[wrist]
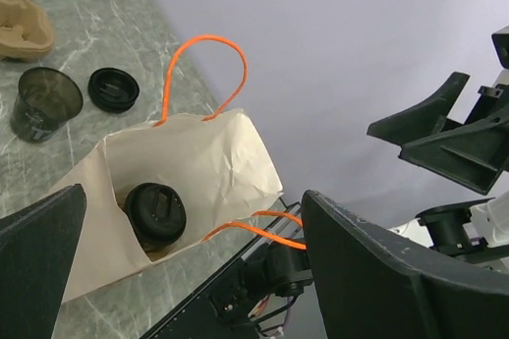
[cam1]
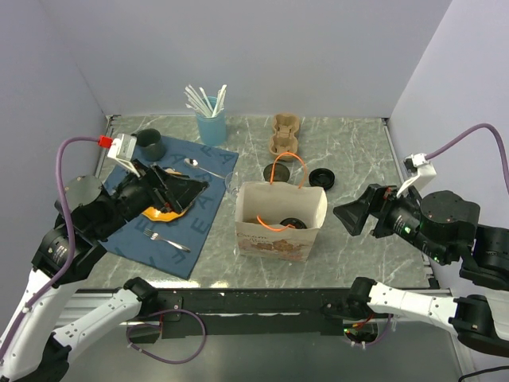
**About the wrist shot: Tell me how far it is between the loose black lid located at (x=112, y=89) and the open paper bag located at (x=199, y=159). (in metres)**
0.286 meters.

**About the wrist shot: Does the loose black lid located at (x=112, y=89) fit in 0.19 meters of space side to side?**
Yep.

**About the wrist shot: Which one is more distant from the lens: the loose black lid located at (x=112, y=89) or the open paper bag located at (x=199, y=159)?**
The loose black lid.

